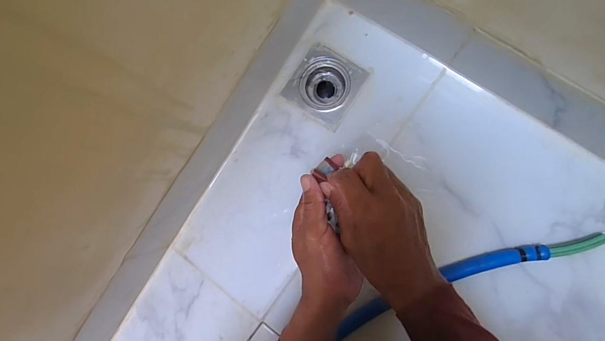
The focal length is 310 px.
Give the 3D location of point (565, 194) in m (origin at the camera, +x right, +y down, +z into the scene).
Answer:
(0.335, 0.030, 0.396)

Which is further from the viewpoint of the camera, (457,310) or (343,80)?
(343,80)

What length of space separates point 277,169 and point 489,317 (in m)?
0.345

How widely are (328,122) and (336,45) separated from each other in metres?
0.116

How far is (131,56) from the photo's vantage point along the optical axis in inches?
8.43

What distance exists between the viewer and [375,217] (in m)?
0.285

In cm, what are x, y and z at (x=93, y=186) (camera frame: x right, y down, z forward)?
(-18.0, 1.3, 26.8)

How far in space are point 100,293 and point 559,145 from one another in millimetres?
596

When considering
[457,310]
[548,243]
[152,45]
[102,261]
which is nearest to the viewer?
[152,45]

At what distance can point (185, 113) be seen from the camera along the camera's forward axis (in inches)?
12.35

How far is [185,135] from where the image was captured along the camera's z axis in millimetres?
337

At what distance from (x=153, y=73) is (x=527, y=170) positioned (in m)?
0.451

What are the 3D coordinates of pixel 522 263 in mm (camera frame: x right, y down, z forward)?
(283, 120, 402)

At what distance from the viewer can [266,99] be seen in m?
0.467

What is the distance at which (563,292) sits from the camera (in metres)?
0.391

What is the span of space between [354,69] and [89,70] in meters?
0.347

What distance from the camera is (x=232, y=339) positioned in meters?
0.454

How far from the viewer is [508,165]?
1.360 feet

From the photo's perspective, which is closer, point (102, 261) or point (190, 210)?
point (102, 261)

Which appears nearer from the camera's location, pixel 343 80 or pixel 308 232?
pixel 308 232

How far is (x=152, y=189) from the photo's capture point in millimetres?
344

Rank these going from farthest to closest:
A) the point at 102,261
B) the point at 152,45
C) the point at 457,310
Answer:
the point at 102,261 → the point at 457,310 → the point at 152,45

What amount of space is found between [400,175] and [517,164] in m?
0.150
